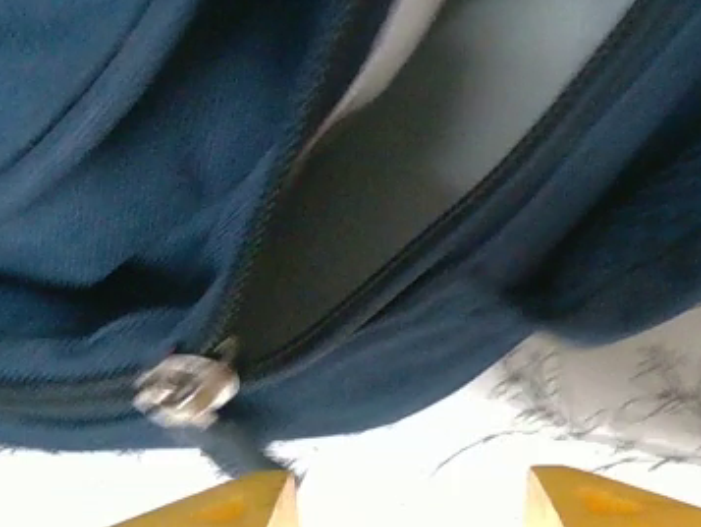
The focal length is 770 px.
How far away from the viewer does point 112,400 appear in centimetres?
11.3

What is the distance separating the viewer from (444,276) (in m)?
0.096

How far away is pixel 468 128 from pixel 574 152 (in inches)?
2.92

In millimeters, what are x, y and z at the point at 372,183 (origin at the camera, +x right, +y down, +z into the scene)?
(5, -17, 166)

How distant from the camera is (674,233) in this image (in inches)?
3.86

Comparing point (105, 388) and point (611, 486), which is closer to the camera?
point (611, 486)

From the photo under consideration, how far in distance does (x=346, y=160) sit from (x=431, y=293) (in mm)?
75

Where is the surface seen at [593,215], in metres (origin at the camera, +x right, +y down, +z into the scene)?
(0.033, -0.007, 0.103)

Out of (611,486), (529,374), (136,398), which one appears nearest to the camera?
(611,486)

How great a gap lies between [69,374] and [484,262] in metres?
0.063

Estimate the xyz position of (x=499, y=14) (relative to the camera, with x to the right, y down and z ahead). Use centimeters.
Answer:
(3.2, -5.3, 16.0)

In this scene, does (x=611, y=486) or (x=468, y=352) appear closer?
(x=611, y=486)

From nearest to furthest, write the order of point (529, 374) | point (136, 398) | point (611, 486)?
point (611, 486) < point (136, 398) < point (529, 374)

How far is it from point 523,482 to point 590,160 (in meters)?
0.087

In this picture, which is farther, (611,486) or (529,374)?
(529,374)

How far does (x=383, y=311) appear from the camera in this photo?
9.8 cm

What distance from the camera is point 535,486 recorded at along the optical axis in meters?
0.090

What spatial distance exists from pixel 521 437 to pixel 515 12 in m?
0.089

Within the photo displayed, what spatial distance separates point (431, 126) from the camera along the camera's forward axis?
0.536ft

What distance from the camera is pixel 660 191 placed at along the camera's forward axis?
100mm

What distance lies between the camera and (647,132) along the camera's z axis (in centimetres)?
9.4

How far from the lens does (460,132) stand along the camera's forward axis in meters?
0.162

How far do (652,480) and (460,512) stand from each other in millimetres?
39
